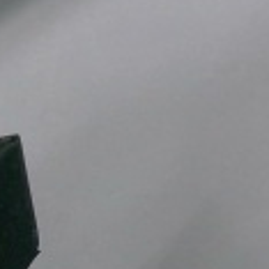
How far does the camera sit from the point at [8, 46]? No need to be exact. I'd say 18 cm.
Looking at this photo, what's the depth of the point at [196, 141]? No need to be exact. That's 15 cm.
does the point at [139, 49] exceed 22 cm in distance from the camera no
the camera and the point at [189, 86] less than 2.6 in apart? no
